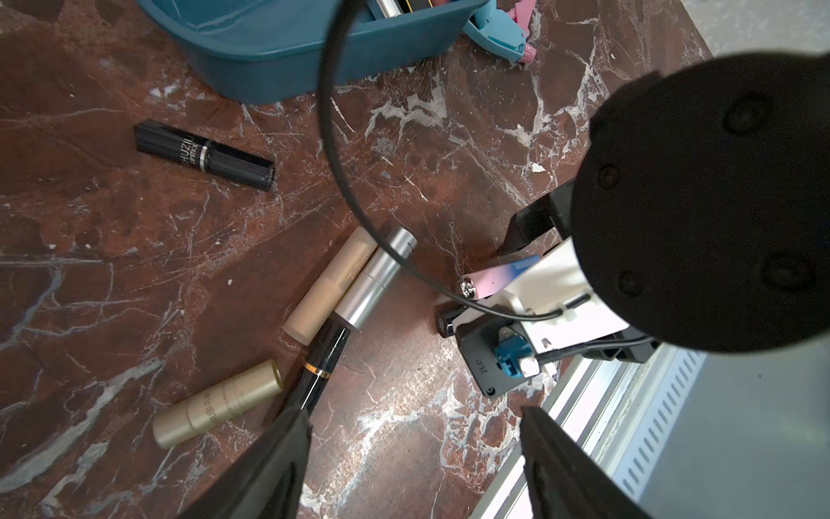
- Treating the image as a 2D array with row 0 at the bottom, is the beige tube at <332, 287> in a higher-numbered row than the gold tube at <215, 404>?
- yes
- Looking from the bottom of the picture upward, is the beige tube at <332, 287> seen later than the gold tube at <215, 404>?
- yes
- Poking the silver tube at <375, 279> so it drifts away from the gold tube at <215, 404>: left or right side, as the camera sees it?
- left
- If the silver tube at <375, 279> were shoved sideways into the gold tube at <215, 404>, which side of the silver tube at <375, 279> would take the hit, right or left, as the camera sees it?
- left
